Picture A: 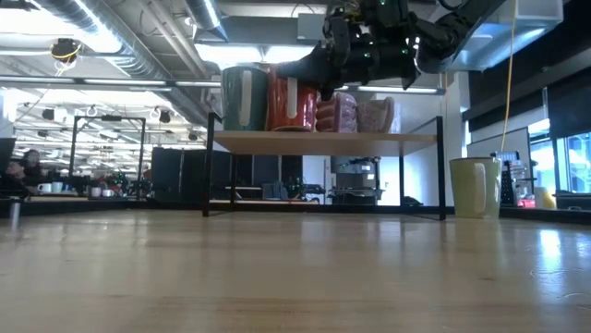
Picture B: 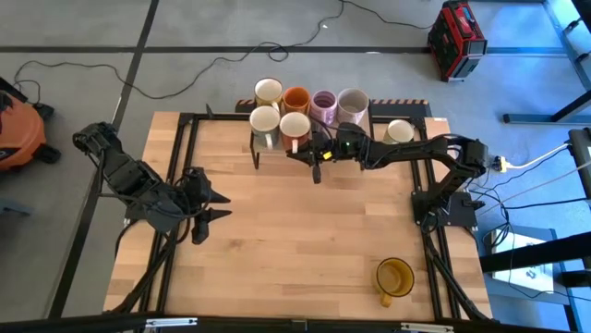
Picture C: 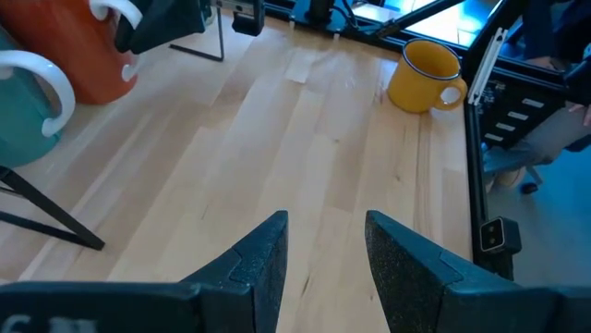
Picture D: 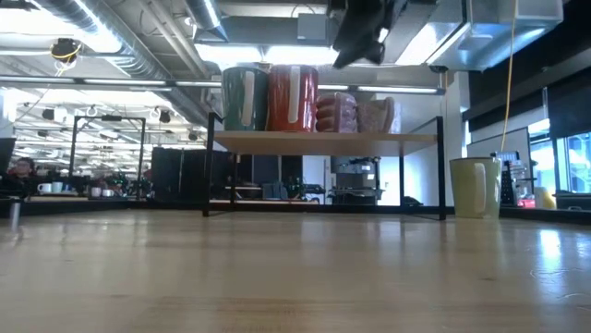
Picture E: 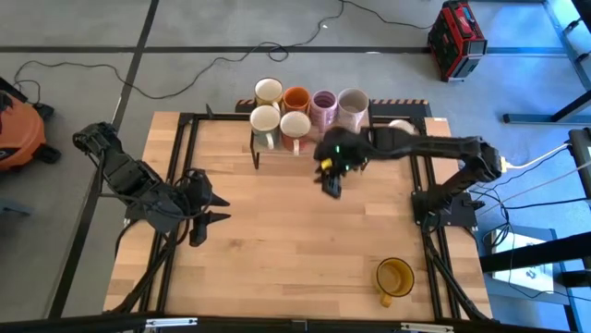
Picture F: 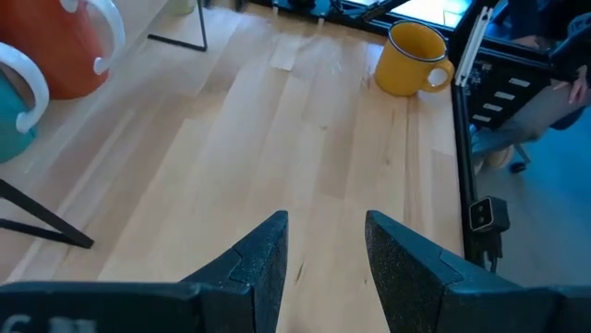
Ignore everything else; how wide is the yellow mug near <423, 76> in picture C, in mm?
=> It's about 136 mm across.
